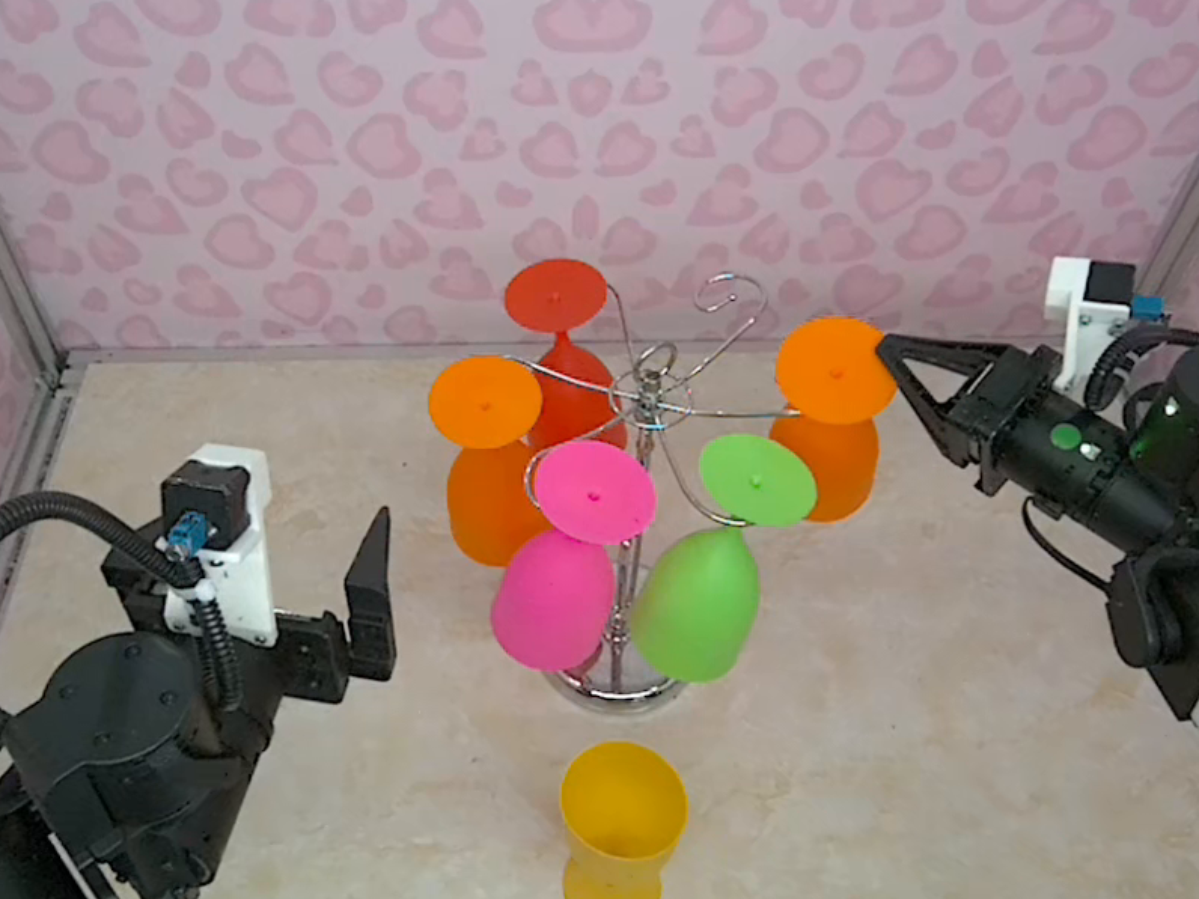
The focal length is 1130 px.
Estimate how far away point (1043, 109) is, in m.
1.050
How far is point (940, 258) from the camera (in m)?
1.179
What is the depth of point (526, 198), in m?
1.118
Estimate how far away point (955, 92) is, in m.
1.029
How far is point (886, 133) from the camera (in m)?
1.067
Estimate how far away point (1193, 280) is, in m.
1.154
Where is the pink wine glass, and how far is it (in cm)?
(553, 603), 76.7 cm
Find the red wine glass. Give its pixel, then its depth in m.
(559, 297), 0.815 m
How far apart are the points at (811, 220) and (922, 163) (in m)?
0.117
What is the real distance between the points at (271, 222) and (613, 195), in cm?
34.4
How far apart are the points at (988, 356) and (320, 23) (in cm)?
63.4
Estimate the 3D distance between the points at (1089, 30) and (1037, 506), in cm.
56.3
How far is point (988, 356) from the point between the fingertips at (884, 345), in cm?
6.7
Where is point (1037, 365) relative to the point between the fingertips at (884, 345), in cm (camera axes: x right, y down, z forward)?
5.6, 1.9, -8.9
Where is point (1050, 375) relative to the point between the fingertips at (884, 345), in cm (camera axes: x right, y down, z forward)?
6.6, 2.4, -8.3
